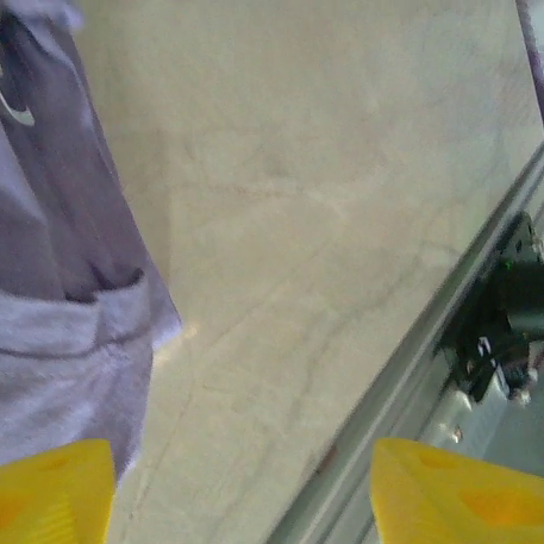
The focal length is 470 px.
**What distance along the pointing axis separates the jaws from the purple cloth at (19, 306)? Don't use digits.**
six centimetres

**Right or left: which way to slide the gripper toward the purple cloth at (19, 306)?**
left

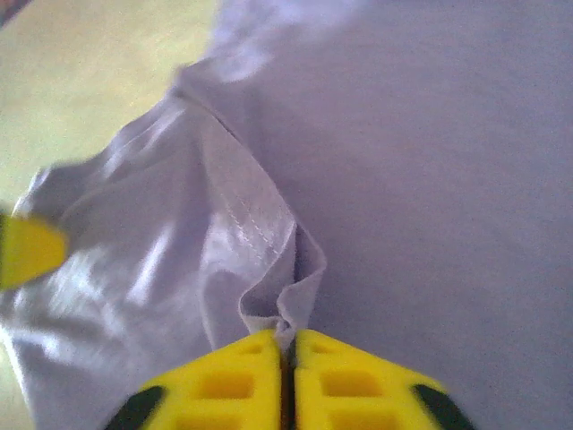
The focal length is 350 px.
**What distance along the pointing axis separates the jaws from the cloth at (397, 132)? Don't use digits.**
ten centimetres

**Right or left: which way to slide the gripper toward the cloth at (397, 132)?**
right

